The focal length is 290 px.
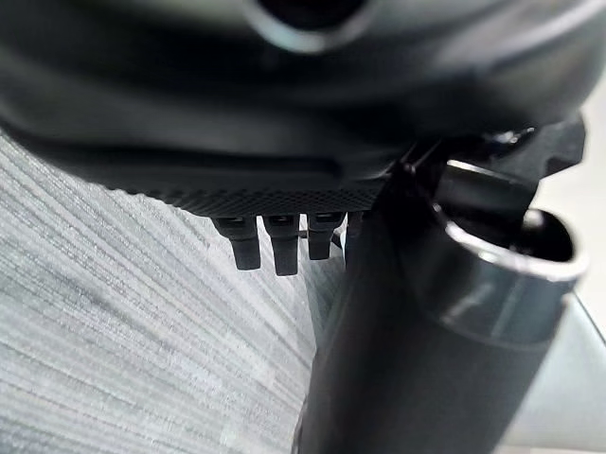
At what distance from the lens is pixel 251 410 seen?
502 millimetres

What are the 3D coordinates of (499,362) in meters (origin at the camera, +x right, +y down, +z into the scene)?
(0.038, 0.026, 0.060)

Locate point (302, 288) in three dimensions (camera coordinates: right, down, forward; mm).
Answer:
(-35, 124, 698)

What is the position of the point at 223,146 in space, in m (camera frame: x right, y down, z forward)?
(-0.019, -0.018, 0.057)

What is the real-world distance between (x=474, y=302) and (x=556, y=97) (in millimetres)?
41

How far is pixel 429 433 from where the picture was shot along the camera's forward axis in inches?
2.74

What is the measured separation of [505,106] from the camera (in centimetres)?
5.4

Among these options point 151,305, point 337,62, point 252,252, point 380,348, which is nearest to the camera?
point 337,62

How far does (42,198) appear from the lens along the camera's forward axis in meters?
0.264

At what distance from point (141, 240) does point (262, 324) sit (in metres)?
0.283

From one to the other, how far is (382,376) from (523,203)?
0.167 ft

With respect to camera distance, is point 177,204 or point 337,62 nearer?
point 337,62

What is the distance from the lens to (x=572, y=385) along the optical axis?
0.554 meters

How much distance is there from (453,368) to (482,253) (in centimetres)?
2.6

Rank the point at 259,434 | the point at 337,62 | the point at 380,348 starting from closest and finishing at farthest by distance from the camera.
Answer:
the point at 337,62, the point at 380,348, the point at 259,434

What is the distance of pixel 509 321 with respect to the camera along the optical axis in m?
0.057

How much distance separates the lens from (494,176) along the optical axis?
0.197ft

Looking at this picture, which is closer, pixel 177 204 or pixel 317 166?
pixel 317 166

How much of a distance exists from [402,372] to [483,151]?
52mm

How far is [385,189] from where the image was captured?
7.1 cm

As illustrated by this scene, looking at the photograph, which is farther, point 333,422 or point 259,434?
point 259,434

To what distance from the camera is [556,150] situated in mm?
60

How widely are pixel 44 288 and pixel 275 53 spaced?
33.3cm
